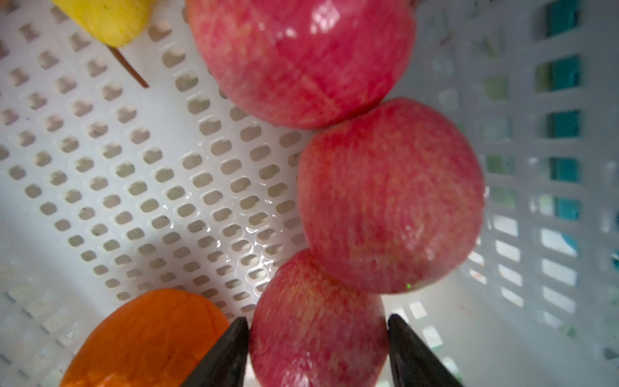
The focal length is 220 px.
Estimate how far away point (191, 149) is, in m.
0.104
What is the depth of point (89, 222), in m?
0.114
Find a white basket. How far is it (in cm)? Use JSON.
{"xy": [519, 320], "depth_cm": 8.6}
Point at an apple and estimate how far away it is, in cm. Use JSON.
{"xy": [319, 340], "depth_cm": 6.9}
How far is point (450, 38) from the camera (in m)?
0.064
